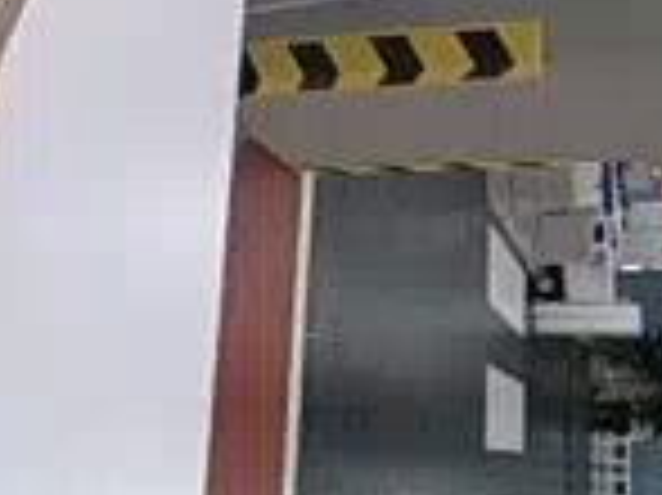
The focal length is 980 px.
Please verify whether the lens is less than 30 metres from pixel (x=623, y=483).
Yes

Pixel (x=2, y=474) or pixel (x=484, y=429), which one's closer?
Pixel (x=2, y=474)

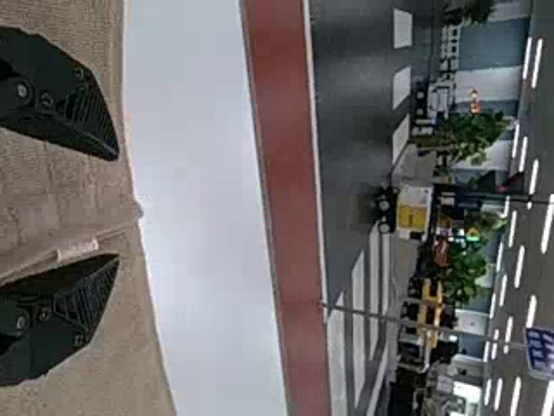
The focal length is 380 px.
Please verify whether the lens is less than 0.46 metres from pixel (x=149, y=163).
Yes

Pixel (x=333, y=245) or pixel (x=172, y=170), which one's closer?
Pixel (x=172, y=170)

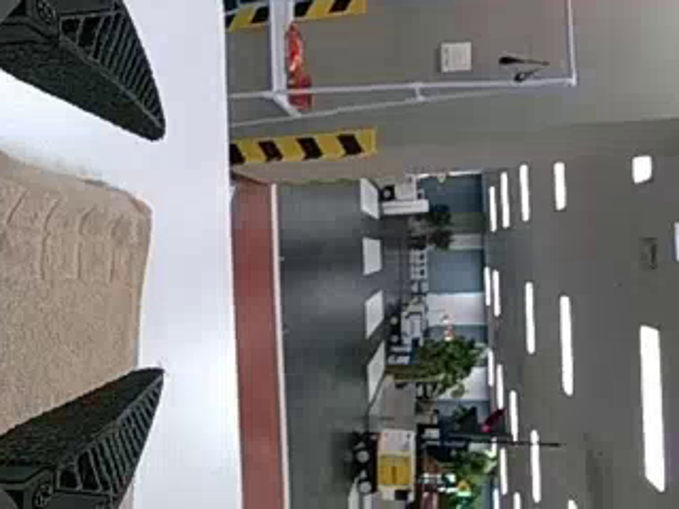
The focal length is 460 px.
Please verify whether the lens is less than 0.5 metres from the towel at pixel (x=56, y=287).
Yes

Pixel (x=552, y=28) or pixel (x=669, y=452), which one's closer?
Pixel (x=552, y=28)

